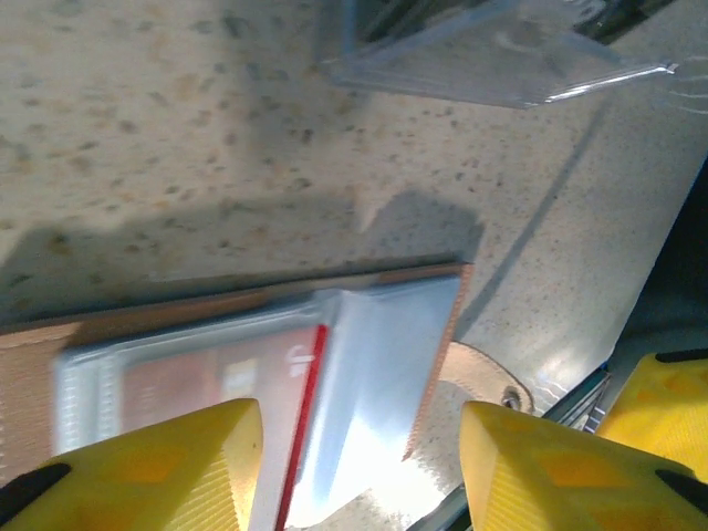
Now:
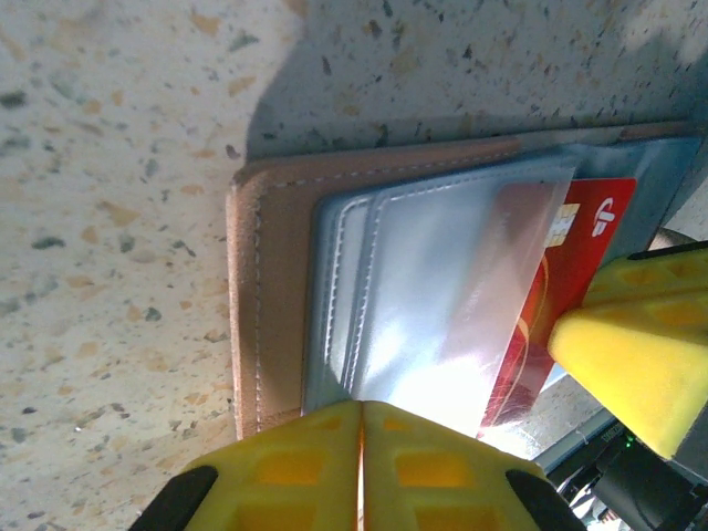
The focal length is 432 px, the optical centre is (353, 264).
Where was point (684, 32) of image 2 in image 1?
[435, 189]
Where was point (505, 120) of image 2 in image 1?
[276, 276]
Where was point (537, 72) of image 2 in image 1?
[297, 241]
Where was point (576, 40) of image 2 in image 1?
[328, 215]
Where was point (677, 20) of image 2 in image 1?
[424, 184]
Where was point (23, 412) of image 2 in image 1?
out of view
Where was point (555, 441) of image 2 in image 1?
[443, 500]
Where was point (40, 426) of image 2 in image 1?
out of view
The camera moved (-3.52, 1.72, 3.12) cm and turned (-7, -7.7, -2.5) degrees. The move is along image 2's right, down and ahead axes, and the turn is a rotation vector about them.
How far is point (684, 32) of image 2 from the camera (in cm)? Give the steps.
Match in image 1: (435, 189)
Lens distortion: small
Corrected for the turn = (435, 189) rotated by (7, 7.7, 2.5) degrees = (505, 135)
Parallax in x = 505 - 684 = -179 px
Pixels from centre = 505 - 353 = 152 px
Depth = (focal length · move right - pixels from centre · move ahead) / parallax = (432 · (-3.52) - 152 · 3.12) / (-179) = (-1520.64 - 474.24) / (-179) = -1994.88 / (-179) = 11.1 cm
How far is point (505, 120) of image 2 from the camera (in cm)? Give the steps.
Match in image 1: (276, 276)
Lens distortion: small
Corrected for the turn = (276, 276) rotated by (7, 7.7, 2.5) degrees = (335, 221)
Parallax in x = 335 - 505 = -170 px
Pixels from centre = 335 - 353 = -18 px
Depth = (focal length · move right - pixels from centre · move ahead) / parallax = (432 · (-3.52) - (-18) · 3.12) / (-170) = (-1520.64 - (-56.16)) / (-170) = -1464.48 / (-170) = 8.6 cm
